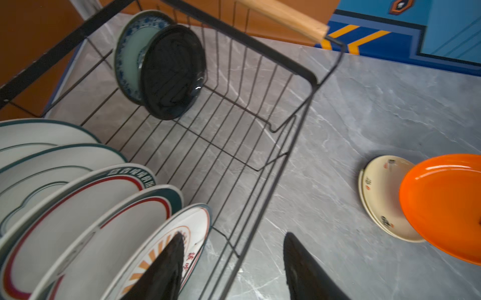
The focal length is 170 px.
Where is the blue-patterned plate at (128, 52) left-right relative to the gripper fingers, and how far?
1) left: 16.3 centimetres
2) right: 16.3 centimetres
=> 1
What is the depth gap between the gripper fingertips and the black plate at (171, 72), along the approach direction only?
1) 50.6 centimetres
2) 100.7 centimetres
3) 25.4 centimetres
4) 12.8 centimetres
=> 3
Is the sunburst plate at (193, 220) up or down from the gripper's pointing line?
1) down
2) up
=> 1
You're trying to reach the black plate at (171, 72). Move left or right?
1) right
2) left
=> 2
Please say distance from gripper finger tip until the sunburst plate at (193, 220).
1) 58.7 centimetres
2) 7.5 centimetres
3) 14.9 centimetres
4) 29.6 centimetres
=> 3
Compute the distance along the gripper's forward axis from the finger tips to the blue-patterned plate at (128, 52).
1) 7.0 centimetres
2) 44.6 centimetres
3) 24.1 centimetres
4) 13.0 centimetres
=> 3
